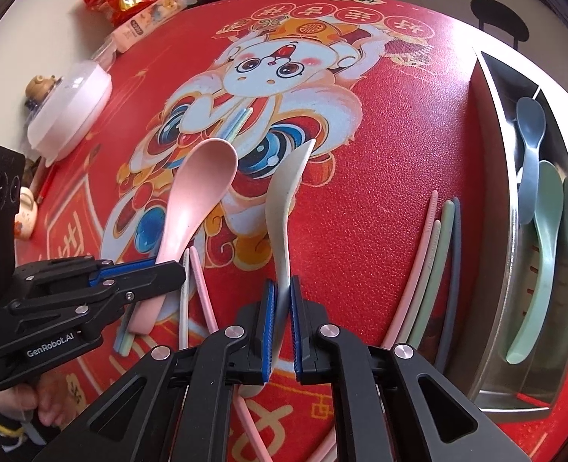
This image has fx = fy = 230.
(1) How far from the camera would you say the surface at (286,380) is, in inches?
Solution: approx. 4.4 in
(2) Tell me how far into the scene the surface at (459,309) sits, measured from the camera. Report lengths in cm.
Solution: approx. 10.2 cm
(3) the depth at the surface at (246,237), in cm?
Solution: approx. 14.5 cm
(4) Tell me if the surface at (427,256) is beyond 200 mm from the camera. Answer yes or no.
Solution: no
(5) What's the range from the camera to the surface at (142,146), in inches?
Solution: approx. 8.0 in
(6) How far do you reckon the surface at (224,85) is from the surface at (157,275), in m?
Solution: approx. 0.194 m
